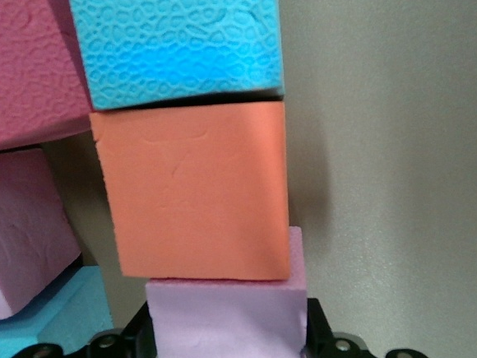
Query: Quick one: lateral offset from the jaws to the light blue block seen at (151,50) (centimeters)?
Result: About 1.9cm left, I think.
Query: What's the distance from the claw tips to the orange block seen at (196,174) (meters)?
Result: roughly 0.094m
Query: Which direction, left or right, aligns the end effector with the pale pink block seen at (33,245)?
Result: Pretty sure it's left.
